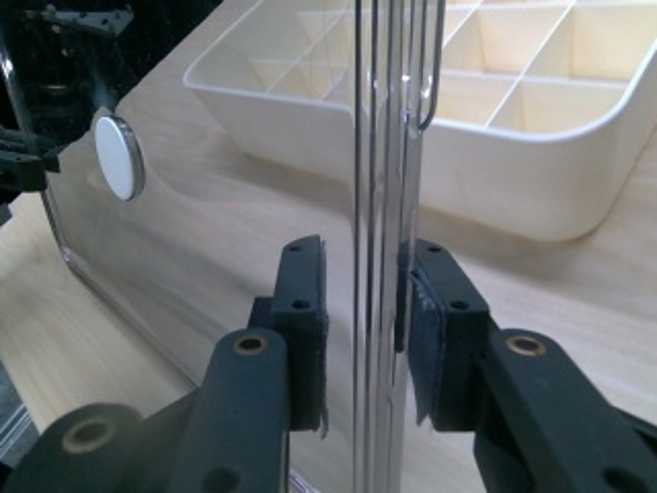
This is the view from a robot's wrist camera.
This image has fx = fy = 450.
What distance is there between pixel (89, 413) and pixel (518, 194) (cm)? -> 18.5
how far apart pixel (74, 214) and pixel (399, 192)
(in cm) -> 29.4
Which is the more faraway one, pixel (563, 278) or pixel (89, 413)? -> pixel (563, 278)
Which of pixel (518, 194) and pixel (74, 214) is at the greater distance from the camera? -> pixel (74, 214)
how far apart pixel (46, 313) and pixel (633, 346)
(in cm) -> 39.9
